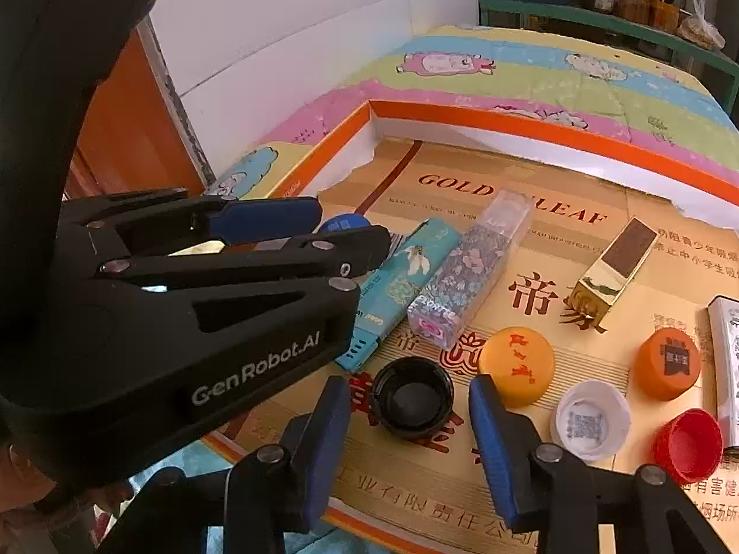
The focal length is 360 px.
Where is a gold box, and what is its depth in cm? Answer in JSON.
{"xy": [599, 288], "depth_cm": 13.1}
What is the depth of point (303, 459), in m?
0.08
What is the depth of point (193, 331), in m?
0.05
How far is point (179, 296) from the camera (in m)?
0.06
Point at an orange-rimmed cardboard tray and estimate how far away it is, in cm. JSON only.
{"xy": [414, 499], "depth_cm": 11.1}
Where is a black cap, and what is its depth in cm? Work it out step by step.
Pixel: (411, 394)
Edge pixels: (383, 367), (442, 426)
Size in the image = √((442 - 383)² + (426 - 367)²) = 83 px
Physical size ≈ 3.1 cm
Depth = focal length · physical size / size in the image = 360 · 3.1 / 83 = 13.4 cm
